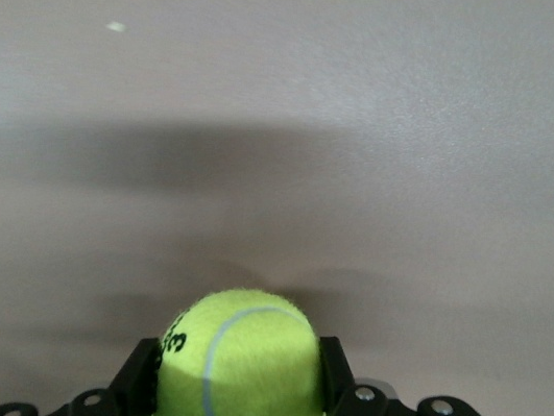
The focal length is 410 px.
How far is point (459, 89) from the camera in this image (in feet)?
0.579

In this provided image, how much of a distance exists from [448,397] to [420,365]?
0.099 meters

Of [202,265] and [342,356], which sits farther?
[202,265]

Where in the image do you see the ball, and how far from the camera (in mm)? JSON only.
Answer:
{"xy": [239, 369], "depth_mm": 117}

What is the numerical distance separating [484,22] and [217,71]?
4.55 inches

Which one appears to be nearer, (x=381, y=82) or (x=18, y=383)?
(x=381, y=82)

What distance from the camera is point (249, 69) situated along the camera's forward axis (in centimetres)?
17.8

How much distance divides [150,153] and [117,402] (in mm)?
110

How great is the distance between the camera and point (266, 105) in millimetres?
180

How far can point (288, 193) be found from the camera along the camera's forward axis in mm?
187

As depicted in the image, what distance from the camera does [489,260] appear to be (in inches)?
7.46

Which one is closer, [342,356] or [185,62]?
[342,356]

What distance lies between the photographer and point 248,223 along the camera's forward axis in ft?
0.624

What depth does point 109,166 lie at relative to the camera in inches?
7.39

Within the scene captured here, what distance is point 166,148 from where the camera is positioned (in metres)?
0.185

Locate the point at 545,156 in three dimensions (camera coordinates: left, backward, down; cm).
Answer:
(-11.9, -18.0, -2.3)

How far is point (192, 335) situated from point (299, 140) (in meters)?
0.098

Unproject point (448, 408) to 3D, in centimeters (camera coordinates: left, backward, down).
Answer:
(-4.4, -10.4, 5.1)
